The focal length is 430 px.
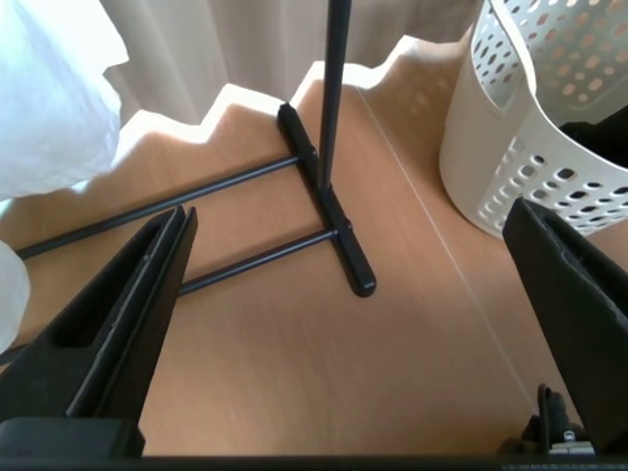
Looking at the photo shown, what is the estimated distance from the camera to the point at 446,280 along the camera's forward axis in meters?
0.77

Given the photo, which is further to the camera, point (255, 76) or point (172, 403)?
point (255, 76)

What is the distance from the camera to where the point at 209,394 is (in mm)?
694

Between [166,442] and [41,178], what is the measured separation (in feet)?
1.45

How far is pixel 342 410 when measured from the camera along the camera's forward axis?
26.98 inches

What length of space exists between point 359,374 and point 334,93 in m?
0.44

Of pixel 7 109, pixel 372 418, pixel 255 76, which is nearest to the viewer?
pixel 7 109

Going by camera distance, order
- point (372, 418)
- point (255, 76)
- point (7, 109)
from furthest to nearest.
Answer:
point (255, 76), point (372, 418), point (7, 109)

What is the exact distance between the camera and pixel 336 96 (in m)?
0.55

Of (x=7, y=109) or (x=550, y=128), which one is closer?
(x=7, y=109)

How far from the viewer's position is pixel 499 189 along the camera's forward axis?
0.65 m

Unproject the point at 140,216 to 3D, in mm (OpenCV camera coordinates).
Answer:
(-321, -36, 795)

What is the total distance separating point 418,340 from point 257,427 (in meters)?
0.30

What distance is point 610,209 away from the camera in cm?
57.8

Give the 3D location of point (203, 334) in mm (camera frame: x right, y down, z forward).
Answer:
(-188, 167, 730)

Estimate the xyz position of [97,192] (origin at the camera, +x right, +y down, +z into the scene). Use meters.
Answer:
(-0.419, -0.083, 0.829)

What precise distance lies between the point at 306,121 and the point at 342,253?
309 mm

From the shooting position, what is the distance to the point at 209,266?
0.78 meters

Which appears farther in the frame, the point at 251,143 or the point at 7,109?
the point at 251,143

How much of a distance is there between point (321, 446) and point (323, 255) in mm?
316

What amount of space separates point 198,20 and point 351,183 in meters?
0.39

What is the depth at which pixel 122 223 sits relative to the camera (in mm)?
794

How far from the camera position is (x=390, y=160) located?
867 mm
